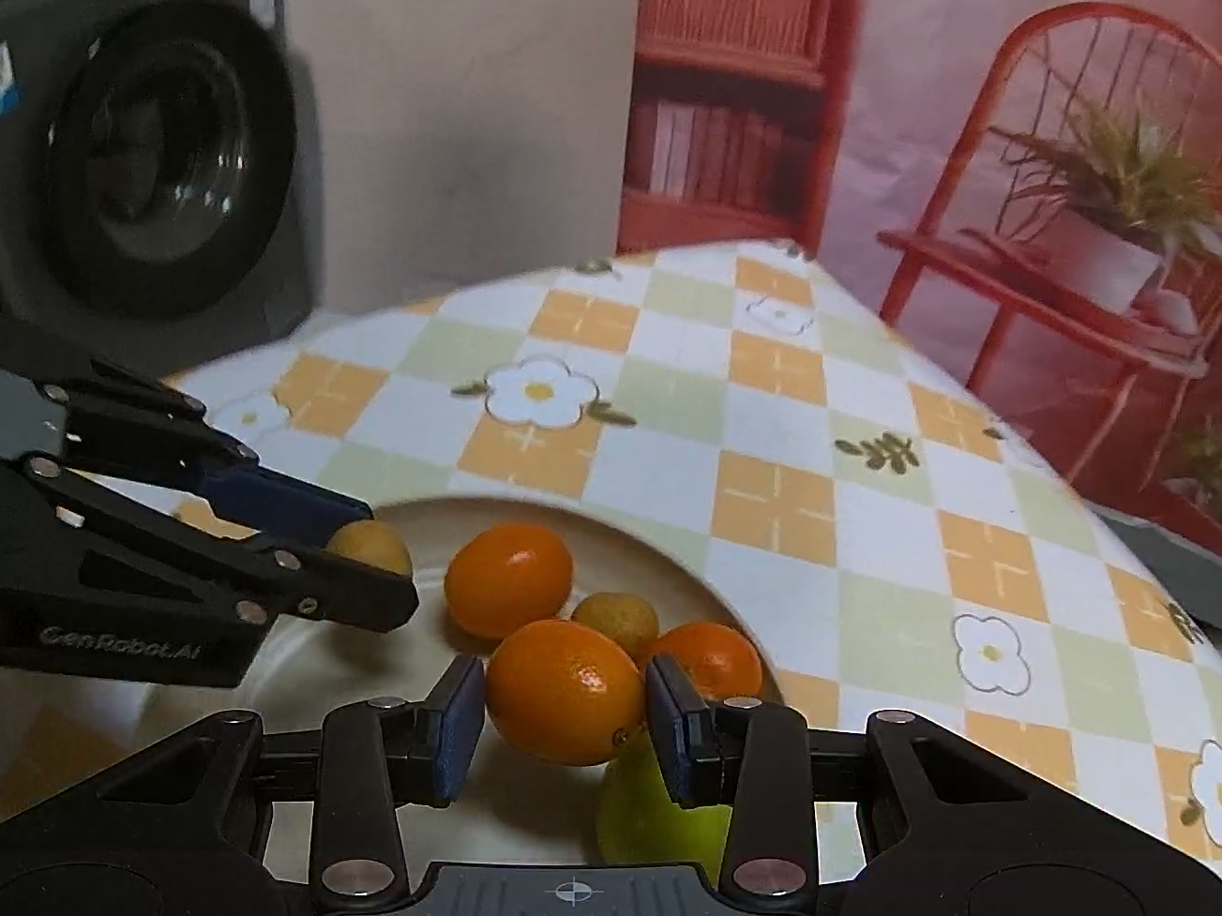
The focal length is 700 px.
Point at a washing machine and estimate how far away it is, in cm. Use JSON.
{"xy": [115, 62], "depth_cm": 60.6}
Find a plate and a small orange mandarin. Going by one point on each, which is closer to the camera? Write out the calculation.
Plate: pixel (521, 811), depth ≈ 19.3 cm
Small orange mandarin: pixel (563, 688), depth ≈ 13.4 cm
Compare the depths: 13.4 < 19.3
Answer: small orange mandarin
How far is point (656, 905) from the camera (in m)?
0.055
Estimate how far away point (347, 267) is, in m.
1.232
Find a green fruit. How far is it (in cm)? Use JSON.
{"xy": [641, 828], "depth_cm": 16.1}
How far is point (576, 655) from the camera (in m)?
0.137
